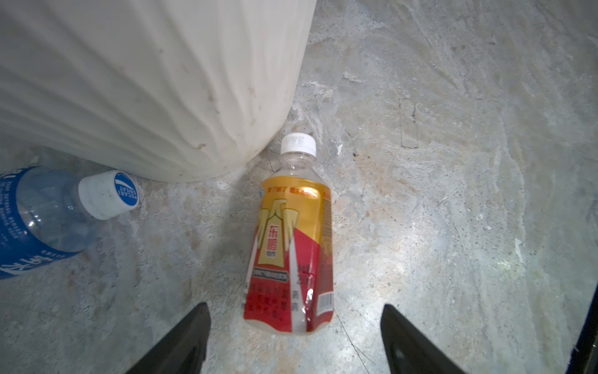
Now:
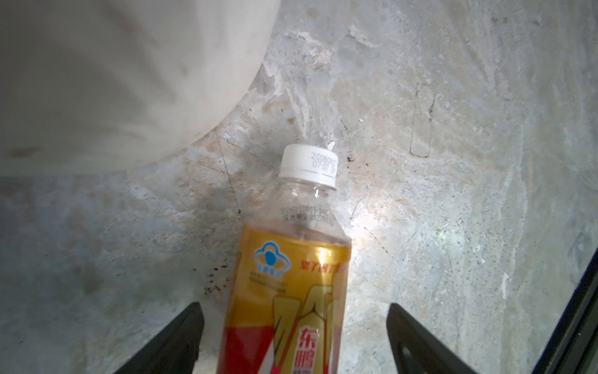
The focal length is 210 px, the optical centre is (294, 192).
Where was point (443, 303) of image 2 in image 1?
[457, 264]
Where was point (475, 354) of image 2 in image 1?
[502, 315]
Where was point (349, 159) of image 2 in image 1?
[355, 154]
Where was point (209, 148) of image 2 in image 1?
[261, 156]
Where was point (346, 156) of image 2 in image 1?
[352, 153]
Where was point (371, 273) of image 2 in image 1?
[384, 237]
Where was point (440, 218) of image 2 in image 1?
[438, 192]
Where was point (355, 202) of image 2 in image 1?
[363, 184]
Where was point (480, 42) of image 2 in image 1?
[445, 64]
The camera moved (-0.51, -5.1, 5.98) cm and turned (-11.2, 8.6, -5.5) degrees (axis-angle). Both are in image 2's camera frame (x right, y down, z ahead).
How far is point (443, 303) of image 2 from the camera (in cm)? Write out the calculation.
In image 1: (457, 264)
Lens distortion: small, but non-square pixels can throw off triangulation
Estimated depth ~ 17.6 cm
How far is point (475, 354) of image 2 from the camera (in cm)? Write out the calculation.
In image 1: (502, 315)
Lens distortion: small, but non-square pixels can throw off triangulation
Estimated depth ~ 18.6 cm
